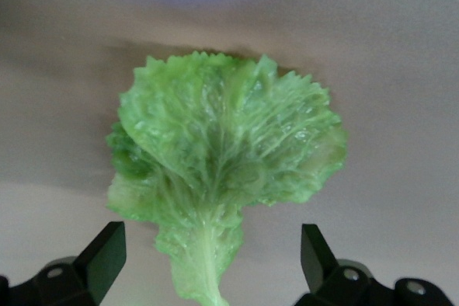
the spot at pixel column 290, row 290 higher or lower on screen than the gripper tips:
lower
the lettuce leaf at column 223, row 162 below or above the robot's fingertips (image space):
above
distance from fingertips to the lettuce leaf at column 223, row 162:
0.05 m
